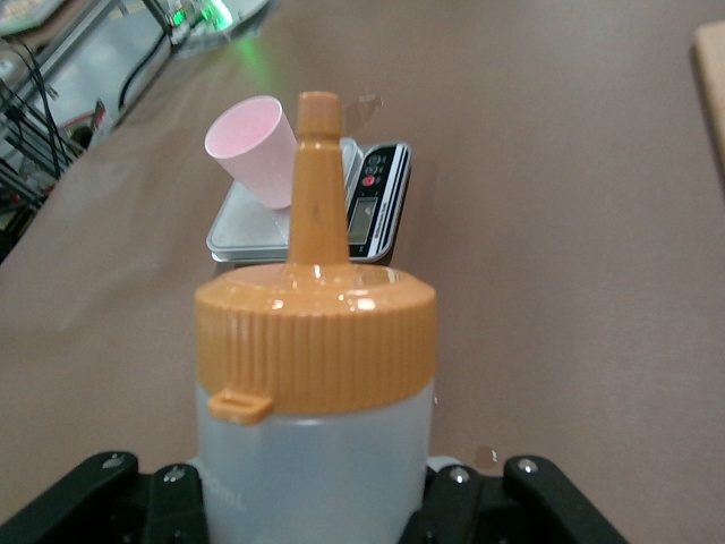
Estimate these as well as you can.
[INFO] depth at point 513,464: 104 mm
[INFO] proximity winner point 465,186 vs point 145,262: point 465,186
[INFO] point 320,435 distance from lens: 77 mm
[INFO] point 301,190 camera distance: 93 mm
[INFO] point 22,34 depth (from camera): 1407 mm
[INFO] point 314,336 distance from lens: 75 mm
